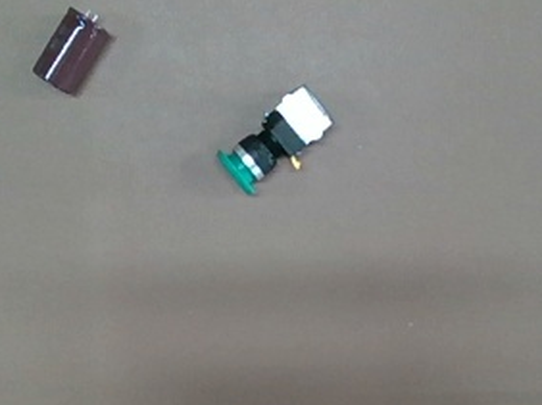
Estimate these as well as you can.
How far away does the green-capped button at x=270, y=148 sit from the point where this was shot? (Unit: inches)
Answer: 20.3 inches.
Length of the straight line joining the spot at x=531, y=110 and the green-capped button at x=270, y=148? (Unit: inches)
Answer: 7.4 inches.
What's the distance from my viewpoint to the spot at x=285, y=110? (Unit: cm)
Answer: 51.3 centimeters.
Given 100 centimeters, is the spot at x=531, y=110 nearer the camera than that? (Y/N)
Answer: Y.
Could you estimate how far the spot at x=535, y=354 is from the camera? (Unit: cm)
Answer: 54.8 centimeters.
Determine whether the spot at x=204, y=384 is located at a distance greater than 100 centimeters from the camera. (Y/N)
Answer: N.
